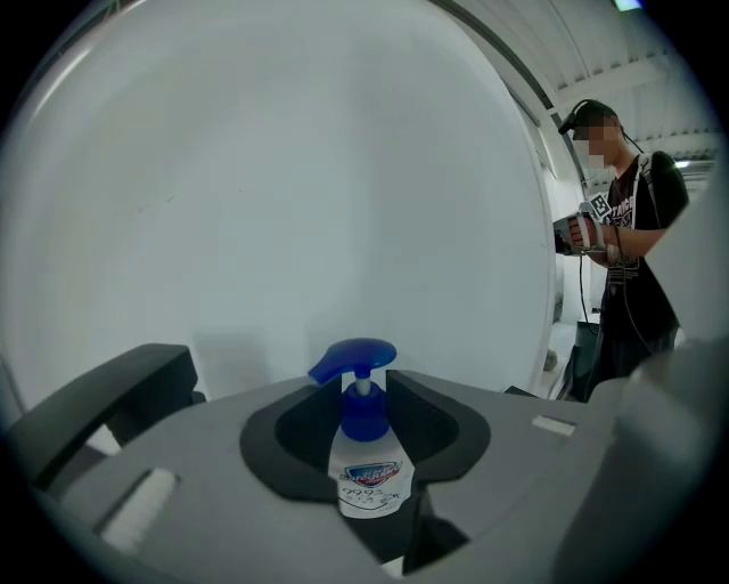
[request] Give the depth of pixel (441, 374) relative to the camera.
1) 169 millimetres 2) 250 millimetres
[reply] 1
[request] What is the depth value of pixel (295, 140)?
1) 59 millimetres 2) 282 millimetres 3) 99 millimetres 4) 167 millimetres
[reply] 3
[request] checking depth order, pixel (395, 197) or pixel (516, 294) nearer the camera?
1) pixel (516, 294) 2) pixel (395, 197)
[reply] 2
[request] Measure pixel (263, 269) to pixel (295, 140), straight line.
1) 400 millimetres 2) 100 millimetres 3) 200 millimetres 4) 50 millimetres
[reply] 2
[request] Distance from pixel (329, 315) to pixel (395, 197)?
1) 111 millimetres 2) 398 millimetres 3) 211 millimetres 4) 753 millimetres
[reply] 1
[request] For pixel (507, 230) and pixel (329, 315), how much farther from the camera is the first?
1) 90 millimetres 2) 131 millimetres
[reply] 1
